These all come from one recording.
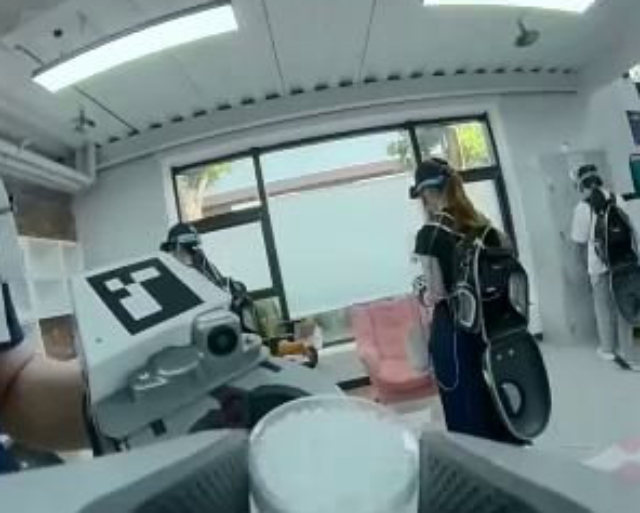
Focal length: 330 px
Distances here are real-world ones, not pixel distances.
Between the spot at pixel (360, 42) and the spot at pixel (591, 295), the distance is 3.1 meters.
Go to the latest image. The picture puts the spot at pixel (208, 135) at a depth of 3.1 meters.
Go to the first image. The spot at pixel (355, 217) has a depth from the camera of 3.4 meters.
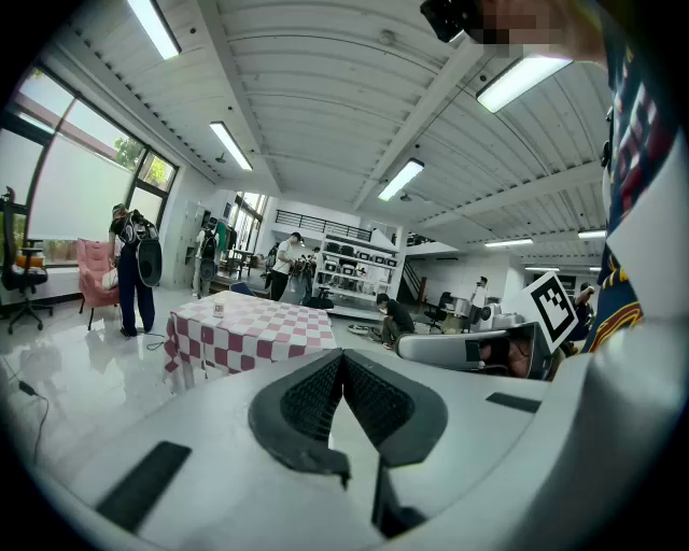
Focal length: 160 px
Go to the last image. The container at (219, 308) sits 0.7 meters from the camera.
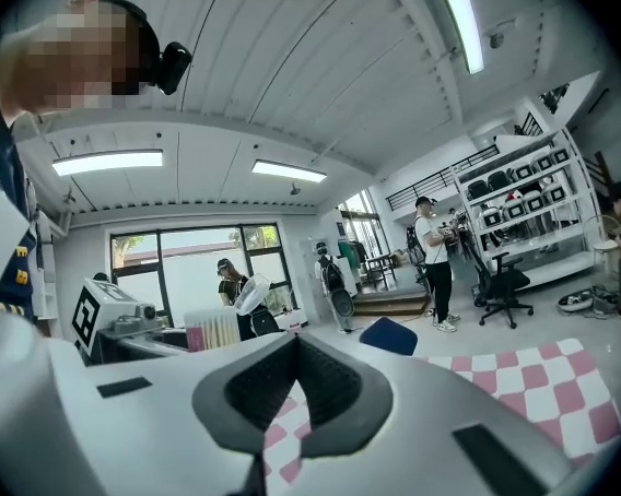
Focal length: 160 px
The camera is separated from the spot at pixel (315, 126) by 1.9 meters.
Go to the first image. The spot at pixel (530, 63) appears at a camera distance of 2.8 meters.
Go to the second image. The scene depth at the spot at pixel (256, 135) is 1.8 meters.
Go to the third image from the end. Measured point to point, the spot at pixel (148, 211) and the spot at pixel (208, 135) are 1.0 meters apart.
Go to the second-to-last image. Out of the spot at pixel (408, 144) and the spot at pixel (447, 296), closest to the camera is the spot at pixel (408, 144).
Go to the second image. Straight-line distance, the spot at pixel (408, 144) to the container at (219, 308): 2.4 meters.
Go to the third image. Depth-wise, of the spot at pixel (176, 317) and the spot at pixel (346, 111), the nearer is the spot at pixel (346, 111).
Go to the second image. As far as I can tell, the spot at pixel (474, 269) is 4.8 meters from the camera.
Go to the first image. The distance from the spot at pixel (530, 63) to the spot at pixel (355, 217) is 2.6 meters.
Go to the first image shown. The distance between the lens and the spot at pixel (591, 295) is 2.6 meters.
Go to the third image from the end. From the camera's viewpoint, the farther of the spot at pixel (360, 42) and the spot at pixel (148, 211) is the spot at pixel (148, 211).
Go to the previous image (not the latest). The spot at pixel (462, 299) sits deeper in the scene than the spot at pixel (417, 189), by 2.1 meters.
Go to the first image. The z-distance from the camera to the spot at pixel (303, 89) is 3.0 meters.
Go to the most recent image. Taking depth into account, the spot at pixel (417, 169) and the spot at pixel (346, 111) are 6.6 meters apart.
